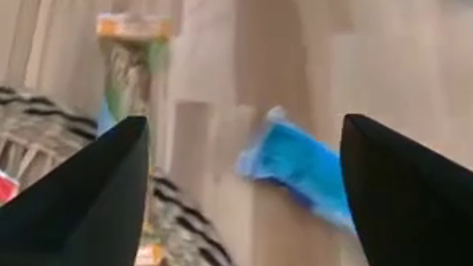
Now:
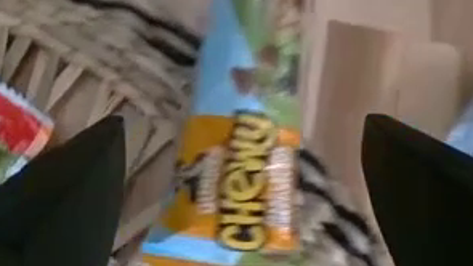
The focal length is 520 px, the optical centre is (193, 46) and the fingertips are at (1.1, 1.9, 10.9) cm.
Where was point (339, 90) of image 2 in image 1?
[183, 141]
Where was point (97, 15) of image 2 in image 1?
[41, 119]
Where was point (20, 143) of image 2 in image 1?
[3, 196]
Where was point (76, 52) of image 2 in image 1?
[31, 142]
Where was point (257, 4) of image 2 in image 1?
[121, 102]
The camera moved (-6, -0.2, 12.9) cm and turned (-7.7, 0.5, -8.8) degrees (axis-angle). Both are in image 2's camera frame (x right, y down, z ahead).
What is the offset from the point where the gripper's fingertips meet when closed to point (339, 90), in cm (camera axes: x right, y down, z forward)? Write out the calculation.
Match in image 1: (183, 141)
Lens distortion: small
Corrected for the turn = (183, 141) rotated by (7.7, -0.5, 8.8) degrees = (170, 67)
Shift in x = 170 - 339 = -169 px
Pixels from centre = 170 - 193 = -23 px
Depth = (focal length * move right - pixels from centre * move ahead) / shift = (520 * (-6) - (-23) * 12.9) / (-169) = (-3120 - (-296.7)) / (-169) = -2823.3 / (-169) = 16.7 cm
Right of the camera = (x - centre x) * depth / focal length = (339 - 193) * 16.7 / 520 = 4.7 cm
Down from the camera = (y - centre y) * depth / focal length = (90 - 46) * 16.7 / 520 = 1.4 cm
From the fingertips = (right, down, depth) - fingertips = (4.7, 1.4, 16.7) - (1.1, 1.9, 10.9) = (3.6, -0.5, 5.8) cm
Is that point where the fingertips would close? no
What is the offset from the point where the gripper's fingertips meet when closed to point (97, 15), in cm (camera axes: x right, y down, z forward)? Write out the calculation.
Match in image 1: (41, 119)
Lens distortion: small
Corrected for the turn = (41, 119) rotated by (7.7, -0.5, 8.8) degrees = (33, 25)
Shift in x = 33 - 97 = -64 px
Pixels from centre = 33 - 193 = -160 px
Depth = (focal length * move right - pixels from centre * move ahead) / shift = (520 * (-6) - (-160) * 12.9) / (-64) = (-3120 - (-2064)) / (-64) = -1056 / (-64) = 16.5 cm
Right of the camera = (x - centre x) * depth / focal length = (97 - 193) * 16.5 / 520 = -3.0 cm
Down from the camera = (y - centre y) * depth / focal length = (15 - 46) * 16.5 / 520 = -1.0 cm
From the fingertips = (right, down, depth) - fingertips = (-3.0, -1.0, 16.5) - (1.1, 1.9, 10.9) = (-4.1, -2.9, 5.6) cm
Is that point where the fingertips would close? no
